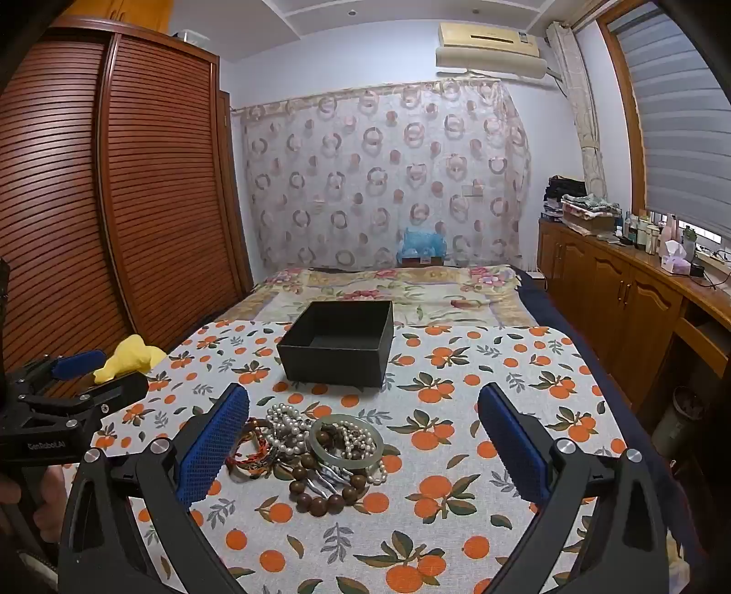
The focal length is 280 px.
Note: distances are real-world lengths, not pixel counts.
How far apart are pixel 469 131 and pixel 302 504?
229.3 centimetres

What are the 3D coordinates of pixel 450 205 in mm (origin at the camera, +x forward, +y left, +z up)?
(2003, -666, 790)

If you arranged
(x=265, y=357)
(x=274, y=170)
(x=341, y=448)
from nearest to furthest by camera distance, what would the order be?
(x=341, y=448) < (x=265, y=357) < (x=274, y=170)

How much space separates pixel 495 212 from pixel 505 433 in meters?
2.214

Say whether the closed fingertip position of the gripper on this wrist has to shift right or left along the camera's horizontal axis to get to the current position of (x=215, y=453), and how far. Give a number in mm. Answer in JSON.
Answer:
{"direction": "left", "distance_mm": 51}

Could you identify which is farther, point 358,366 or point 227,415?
point 358,366

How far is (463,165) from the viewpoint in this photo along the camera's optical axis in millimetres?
1841

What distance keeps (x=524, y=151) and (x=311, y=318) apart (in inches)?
85.85

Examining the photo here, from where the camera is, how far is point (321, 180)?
2059mm

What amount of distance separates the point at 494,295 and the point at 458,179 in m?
1.161

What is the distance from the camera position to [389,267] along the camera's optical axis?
2.284 m

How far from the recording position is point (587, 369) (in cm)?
28.7

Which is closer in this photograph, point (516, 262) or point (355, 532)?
point (355, 532)

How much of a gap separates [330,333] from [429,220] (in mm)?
1881

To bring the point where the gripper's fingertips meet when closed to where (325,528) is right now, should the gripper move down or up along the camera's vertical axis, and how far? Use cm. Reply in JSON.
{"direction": "down", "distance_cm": 14.2}

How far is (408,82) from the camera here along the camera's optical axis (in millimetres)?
1623

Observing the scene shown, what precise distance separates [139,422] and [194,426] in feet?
1.154

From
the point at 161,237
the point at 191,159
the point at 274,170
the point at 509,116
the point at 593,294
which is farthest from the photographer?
the point at 274,170

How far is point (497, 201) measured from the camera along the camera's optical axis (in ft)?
6.156

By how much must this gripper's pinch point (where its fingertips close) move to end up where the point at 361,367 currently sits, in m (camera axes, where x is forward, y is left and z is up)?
(0.190, 0.004, -0.031)

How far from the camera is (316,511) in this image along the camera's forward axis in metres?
0.186

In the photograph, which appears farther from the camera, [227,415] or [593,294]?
[593,294]

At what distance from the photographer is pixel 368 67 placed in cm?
161.8

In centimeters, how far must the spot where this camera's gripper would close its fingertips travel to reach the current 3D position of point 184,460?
8.7

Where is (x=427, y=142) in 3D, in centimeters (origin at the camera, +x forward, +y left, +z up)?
(182.5, -48.0, 124.8)

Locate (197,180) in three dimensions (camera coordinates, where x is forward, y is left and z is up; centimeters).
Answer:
(105.4, 78.4, 59.9)

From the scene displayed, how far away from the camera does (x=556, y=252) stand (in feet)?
5.516
